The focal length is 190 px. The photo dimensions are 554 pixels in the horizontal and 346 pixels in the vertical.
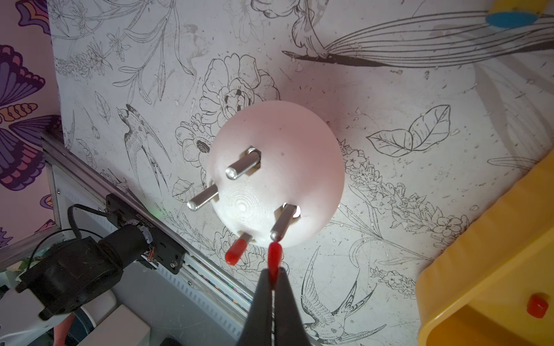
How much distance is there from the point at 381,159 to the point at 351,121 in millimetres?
47

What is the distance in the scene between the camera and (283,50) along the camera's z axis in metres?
0.199

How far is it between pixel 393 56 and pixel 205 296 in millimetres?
461

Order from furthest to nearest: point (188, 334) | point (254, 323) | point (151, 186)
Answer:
1. point (188, 334)
2. point (151, 186)
3. point (254, 323)

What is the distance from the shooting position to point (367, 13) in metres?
0.166

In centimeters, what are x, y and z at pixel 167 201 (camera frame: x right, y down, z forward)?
(-18.3, 5.2, 34.4)

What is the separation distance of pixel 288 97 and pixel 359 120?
77 millimetres

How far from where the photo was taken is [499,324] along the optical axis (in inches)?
7.92

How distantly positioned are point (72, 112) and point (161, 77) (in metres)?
0.244

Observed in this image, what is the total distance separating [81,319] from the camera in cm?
47.5

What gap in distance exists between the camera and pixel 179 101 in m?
0.266

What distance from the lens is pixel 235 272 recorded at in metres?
0.337

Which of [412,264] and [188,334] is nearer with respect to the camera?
[412,264]

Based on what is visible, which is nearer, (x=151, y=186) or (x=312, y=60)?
(x=312, y=60)

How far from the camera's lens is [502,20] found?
132 millimetres

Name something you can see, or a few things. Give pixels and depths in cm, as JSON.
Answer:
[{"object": "red sleeve", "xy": [237, 251], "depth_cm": 12.8}, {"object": "white dome", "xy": [278, 140], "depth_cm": 12.3}]

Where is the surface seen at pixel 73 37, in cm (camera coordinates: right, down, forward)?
(-30.8, -19.1, 30.3)

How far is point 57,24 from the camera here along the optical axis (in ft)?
1.005
